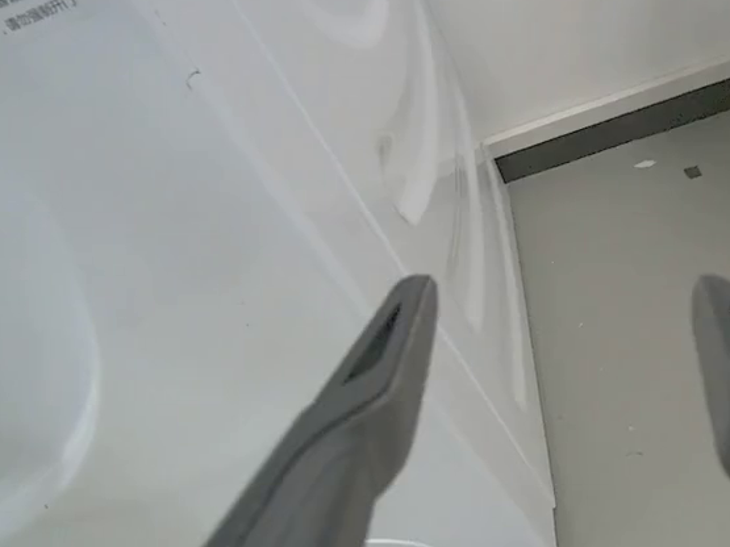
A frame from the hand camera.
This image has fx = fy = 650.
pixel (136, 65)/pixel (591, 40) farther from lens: pixel (591, 40)
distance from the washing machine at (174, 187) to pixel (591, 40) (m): 0.600
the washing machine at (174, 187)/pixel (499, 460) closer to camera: washing machine at (174, 187)
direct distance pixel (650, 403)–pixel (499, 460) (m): 0.213
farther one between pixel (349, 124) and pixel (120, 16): pixel (349, 124)
